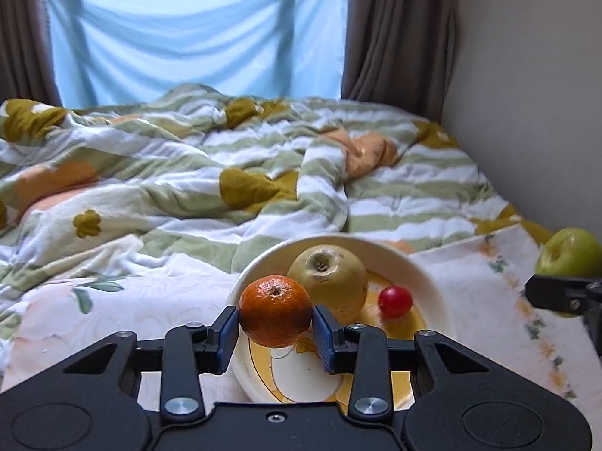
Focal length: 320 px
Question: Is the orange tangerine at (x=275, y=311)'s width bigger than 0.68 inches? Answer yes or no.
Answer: yes

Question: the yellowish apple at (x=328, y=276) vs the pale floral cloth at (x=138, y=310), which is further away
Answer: the pale floral cloth

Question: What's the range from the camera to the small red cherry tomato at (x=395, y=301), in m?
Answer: 0.268 meters

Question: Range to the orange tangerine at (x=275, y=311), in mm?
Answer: 130 millimeters

